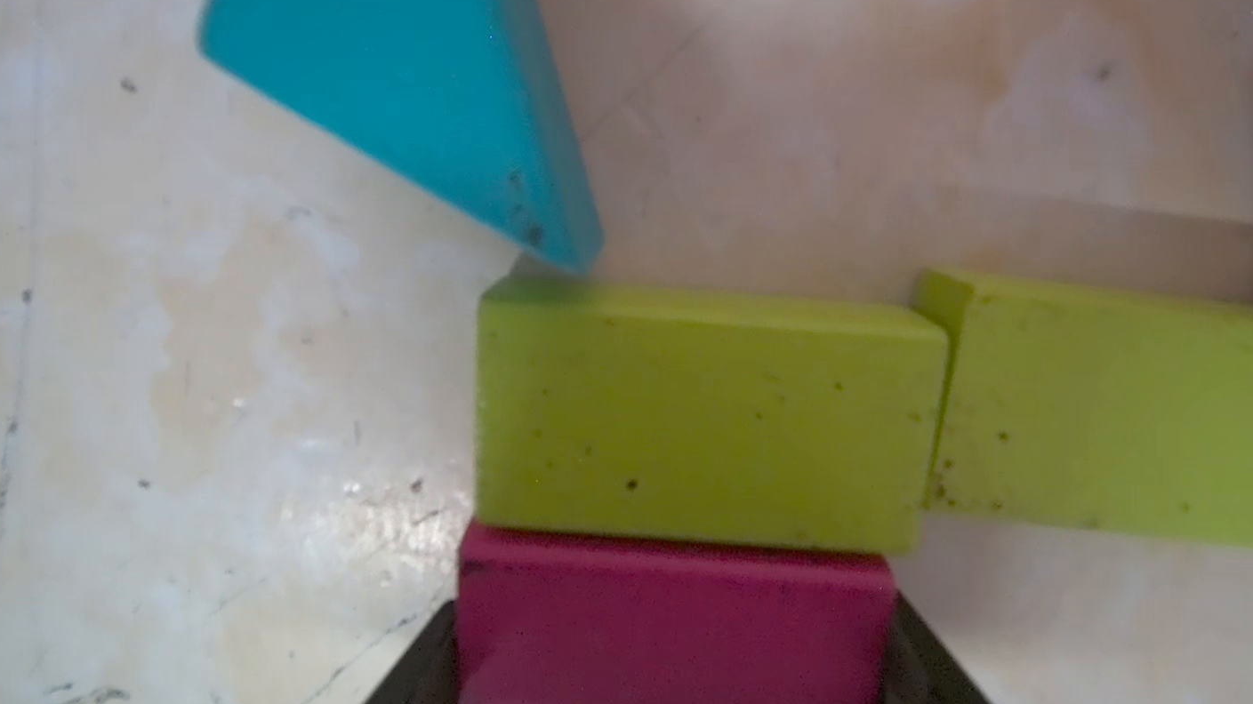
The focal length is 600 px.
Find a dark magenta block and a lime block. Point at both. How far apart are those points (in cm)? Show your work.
Dark magenta block: pixel (671, 641), depth: about 8.4 cm
Lime block: pixel (702, 420), depth: about 7.8 cm
Difference in the image plane: about 3.0 cm
Depth difference = 8.4 - 7.8 = 0.6 cm
Total distance = sqrt(difference in the image plane^2 + depth difference^2) = sqrt(3.0^2 + 0.6^2) = 3.1 cm
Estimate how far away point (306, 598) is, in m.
0.10
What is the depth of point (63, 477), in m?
0.10
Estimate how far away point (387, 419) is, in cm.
9.5
